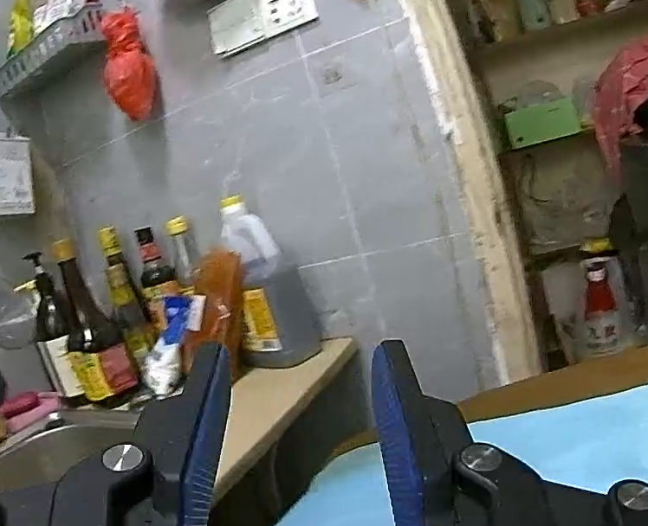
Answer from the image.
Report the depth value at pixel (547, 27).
Approx. 166 cm.
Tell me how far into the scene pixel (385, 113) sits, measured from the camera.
Approx. 70 cm.
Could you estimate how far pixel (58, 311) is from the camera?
Approx. 79 cm.
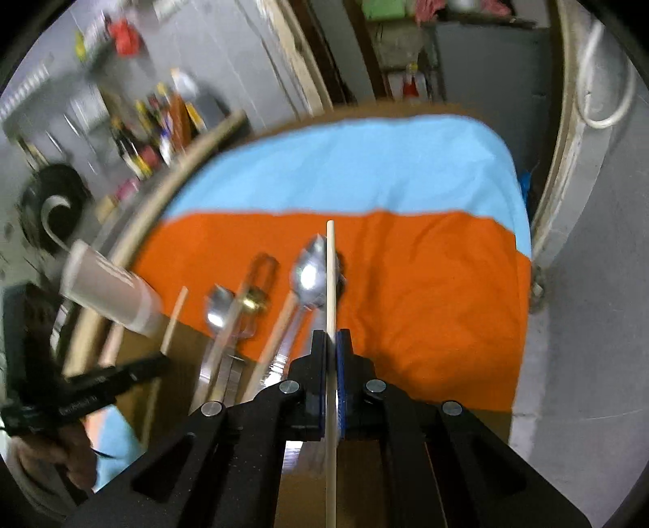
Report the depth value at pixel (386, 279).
Approx. 19 cm.
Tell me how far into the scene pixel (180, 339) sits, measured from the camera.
Approx. 23 cm.
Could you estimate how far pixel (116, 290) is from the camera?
Approx. 21 cm.
